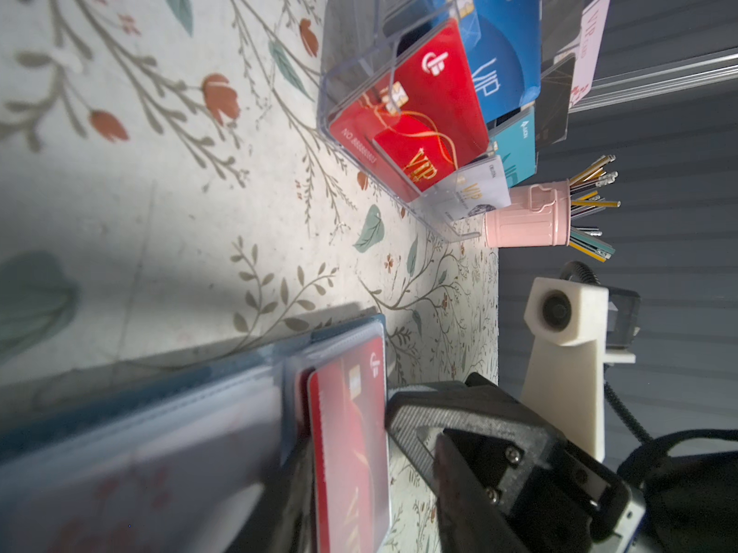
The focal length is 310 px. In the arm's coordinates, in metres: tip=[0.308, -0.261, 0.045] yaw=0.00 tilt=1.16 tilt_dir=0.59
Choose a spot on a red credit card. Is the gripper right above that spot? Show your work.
Red credit card: pixel (348, 386)
Where the gripper would land: (320, 443)
Error right in the image: about 0.019 m
Error up in the image: about 0.013 m
Image right, in the arm's axes = (cos(yaw), sin(yaw)) = (cos(0.00), sin(0.00)) = (1.000, 0.000)
Image up, in the arm's axes = (-sin(yaw), cos(yaw)) = (0.000, 1.000)
Move = error right * image right + error up * image up = 0.019 * (1.000, 0.000) + 0.013 * (0.000, 1.000) = (0.019, 0.013) m
New position = tip + move = (0.308, -0.261) + (0.019, 0.013) = (0.327, -0.248) m
Distance to move = sqrt(0.019^2 + 0.013^2) = 0.023 m
Lined up (within 0.02 m)? 0.023 >= 0.02, so no
